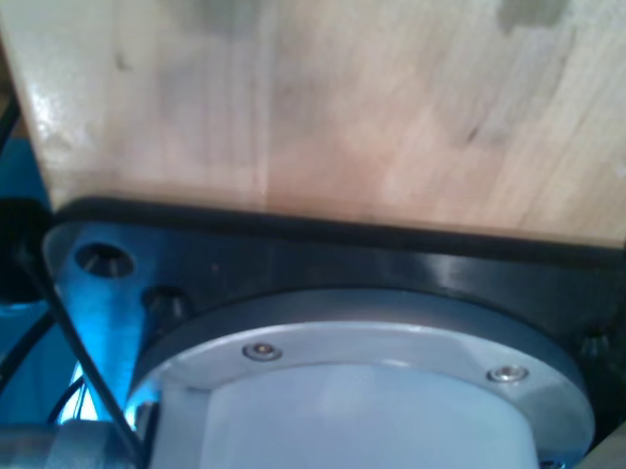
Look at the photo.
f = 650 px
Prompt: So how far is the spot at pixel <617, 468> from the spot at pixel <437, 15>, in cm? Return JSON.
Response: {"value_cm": 18.4}

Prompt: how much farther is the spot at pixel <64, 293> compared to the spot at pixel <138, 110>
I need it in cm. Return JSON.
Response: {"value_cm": 3.3}

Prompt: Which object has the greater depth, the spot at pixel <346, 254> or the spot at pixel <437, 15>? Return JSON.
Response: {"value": "spot at pixel <346, 254>"}

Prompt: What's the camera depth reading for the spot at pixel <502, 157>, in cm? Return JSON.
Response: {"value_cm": 11.1}

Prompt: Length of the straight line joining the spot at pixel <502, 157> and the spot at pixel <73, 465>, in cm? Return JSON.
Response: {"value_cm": 11.1}

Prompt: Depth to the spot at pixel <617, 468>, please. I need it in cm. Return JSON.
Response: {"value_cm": 21.6}

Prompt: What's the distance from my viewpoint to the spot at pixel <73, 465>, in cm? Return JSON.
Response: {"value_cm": 14.3}

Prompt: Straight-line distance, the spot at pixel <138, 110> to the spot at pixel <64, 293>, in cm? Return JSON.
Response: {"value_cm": 5.3}

